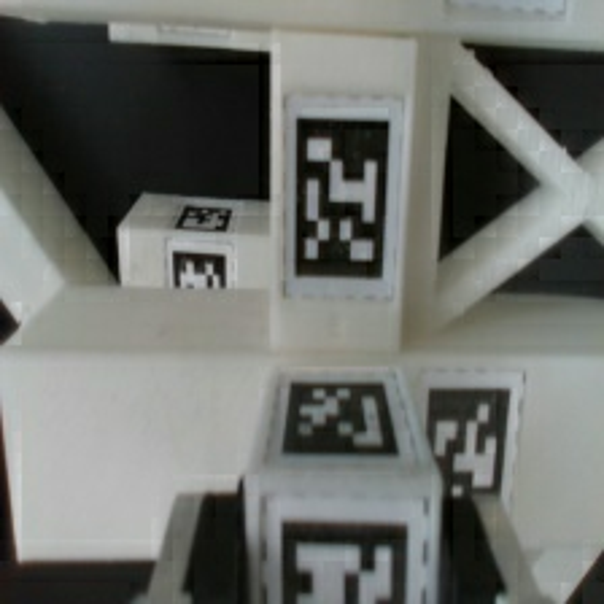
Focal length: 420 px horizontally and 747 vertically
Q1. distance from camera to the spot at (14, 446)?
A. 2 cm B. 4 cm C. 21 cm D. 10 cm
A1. D

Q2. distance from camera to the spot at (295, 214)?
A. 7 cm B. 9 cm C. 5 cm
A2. B

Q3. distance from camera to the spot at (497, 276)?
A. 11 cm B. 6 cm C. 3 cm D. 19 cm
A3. A

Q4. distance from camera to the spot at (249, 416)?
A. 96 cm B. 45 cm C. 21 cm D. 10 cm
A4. D

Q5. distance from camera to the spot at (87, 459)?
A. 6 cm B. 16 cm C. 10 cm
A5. C

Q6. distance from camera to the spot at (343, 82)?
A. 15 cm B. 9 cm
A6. B

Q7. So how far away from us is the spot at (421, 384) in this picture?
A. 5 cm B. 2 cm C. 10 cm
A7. C

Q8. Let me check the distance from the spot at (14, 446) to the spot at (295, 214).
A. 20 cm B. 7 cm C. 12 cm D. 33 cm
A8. B

